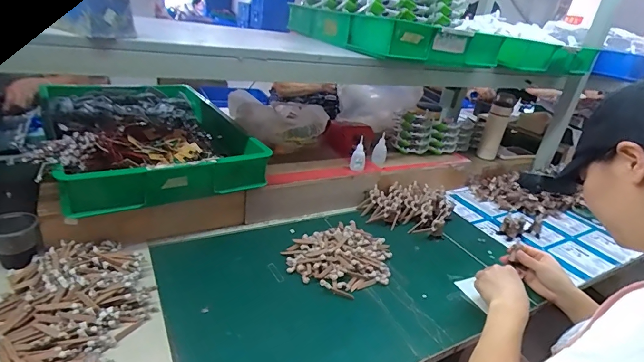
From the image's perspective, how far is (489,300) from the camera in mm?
615

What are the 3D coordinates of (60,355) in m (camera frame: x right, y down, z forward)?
(-0.334, 0.223, 0.479)

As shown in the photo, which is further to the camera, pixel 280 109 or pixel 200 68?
pixel 280 109

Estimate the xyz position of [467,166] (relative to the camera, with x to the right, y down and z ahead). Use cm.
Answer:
(43.2, -4.2, 111.4)

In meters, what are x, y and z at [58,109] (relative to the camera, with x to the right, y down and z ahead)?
(-0.663, -0.179, 0.943)

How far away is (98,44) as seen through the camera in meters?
0.587

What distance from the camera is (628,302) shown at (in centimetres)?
39.9

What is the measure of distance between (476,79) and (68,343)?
40.30 inches

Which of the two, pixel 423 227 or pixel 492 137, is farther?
pixel 492 137

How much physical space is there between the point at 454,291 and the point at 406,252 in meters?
0.127

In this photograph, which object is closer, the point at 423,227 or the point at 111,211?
the point at 111,211

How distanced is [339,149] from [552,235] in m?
0.582

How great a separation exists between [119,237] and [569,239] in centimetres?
103.2

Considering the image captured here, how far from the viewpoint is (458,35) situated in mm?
840

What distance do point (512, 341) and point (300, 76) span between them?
0.629m

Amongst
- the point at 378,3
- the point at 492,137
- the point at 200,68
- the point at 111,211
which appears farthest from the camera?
the point at 492,137

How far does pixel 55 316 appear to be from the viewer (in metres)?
0.512

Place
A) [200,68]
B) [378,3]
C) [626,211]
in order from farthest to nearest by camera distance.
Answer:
1. [378,3]
2. [200,68]
3. [626,211]

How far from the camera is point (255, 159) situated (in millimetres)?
740

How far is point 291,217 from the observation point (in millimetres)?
861

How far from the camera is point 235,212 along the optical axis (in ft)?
2.566

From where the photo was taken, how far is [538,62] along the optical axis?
3.233ft

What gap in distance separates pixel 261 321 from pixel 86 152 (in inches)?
15.83
